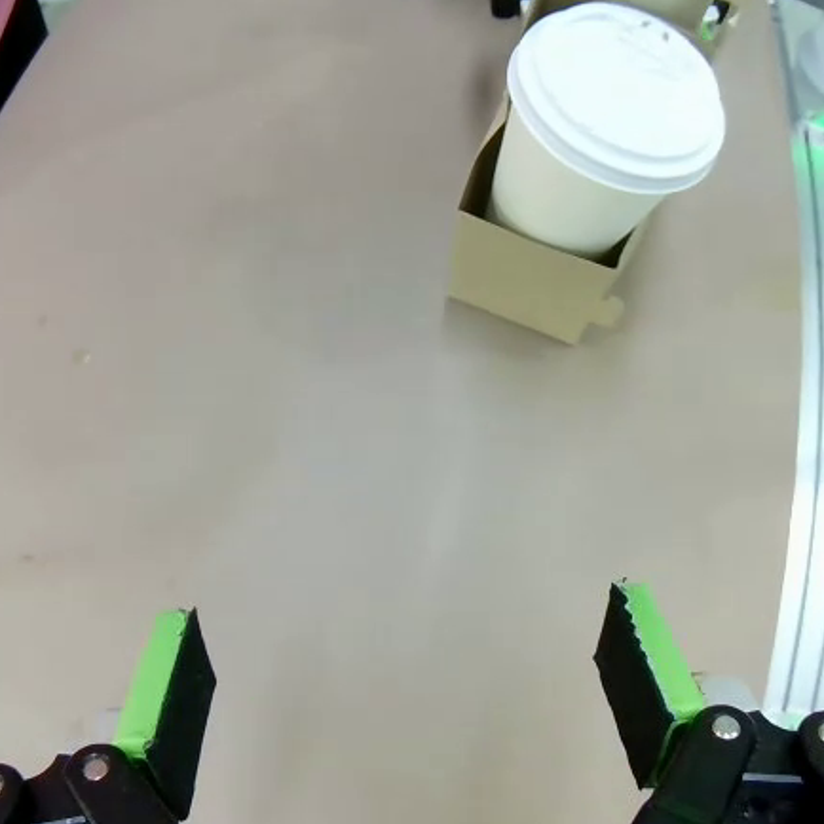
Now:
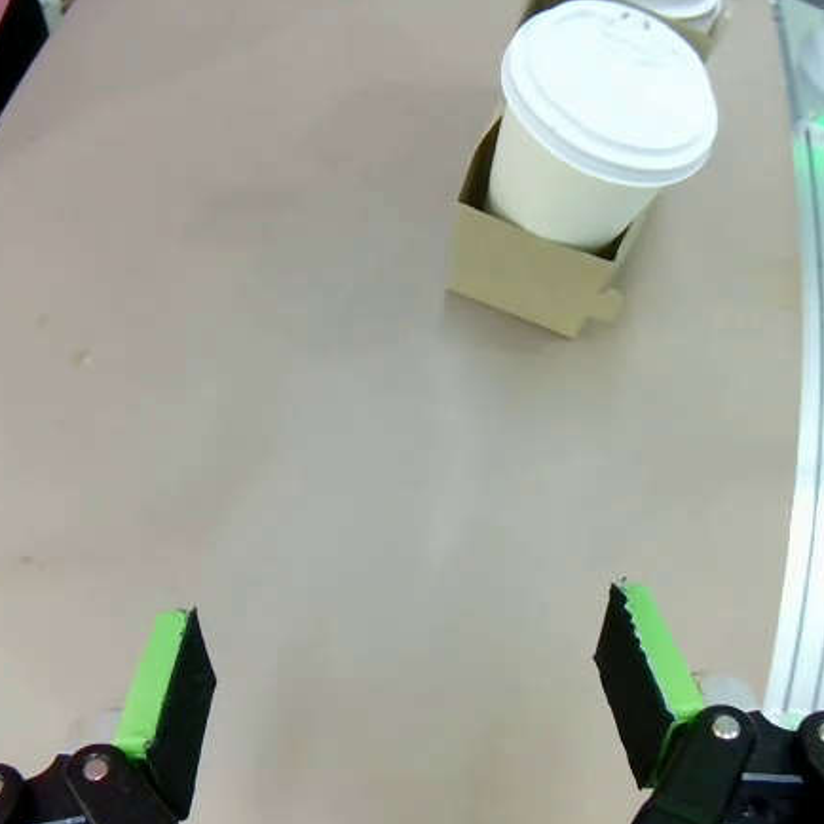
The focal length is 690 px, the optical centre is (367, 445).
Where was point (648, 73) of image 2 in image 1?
[648, 74]
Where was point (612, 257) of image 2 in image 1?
[614, 264]
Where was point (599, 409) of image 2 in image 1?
[598, 409]
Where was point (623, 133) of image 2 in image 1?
[624, 135]
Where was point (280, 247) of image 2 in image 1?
[279, 248]
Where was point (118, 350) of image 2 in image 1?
[117, 351]
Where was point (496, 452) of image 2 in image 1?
[496, 453]
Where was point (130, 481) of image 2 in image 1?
[129, 482]
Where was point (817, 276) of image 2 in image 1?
[816, 276]
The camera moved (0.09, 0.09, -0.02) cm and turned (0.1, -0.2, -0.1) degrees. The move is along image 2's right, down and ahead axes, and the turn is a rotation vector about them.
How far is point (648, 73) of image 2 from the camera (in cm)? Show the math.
Same point in image 1: (648, 74)
Lens distortion: too large to triangulate
Depth ~ 22.7 cm
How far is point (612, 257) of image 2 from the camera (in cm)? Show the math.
Same point in image 1: (614, 264)
Lens distortion: too large to triangulate
Depth ~ 30.4 cm
